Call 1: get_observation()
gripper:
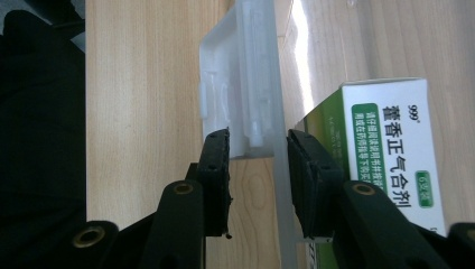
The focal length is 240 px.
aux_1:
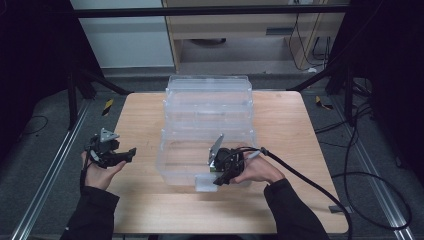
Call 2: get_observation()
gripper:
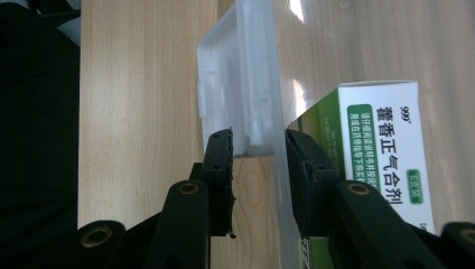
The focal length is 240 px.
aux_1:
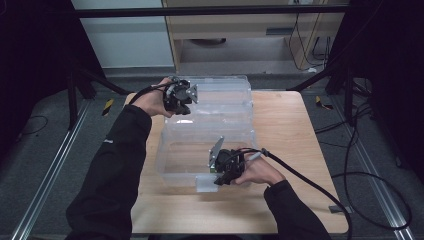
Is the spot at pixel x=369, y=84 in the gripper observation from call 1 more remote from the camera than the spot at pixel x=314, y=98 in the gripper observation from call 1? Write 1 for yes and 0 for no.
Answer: 0
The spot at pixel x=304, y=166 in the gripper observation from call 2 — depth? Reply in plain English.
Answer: 3.0 inches or so.
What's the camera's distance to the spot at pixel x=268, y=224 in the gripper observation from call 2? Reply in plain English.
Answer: 6.8 inches or so.
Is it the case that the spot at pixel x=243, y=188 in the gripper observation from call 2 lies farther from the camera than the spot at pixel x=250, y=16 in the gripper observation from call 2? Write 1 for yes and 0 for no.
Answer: 1
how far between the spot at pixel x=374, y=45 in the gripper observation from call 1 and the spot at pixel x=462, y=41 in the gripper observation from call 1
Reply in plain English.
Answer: The distance is about 2.4 inches.
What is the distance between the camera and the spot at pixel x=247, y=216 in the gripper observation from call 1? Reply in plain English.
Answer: It's about 6.8 inches away.
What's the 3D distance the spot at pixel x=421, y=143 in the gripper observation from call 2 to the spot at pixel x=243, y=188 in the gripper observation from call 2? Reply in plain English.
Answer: Around 4.6 inches.
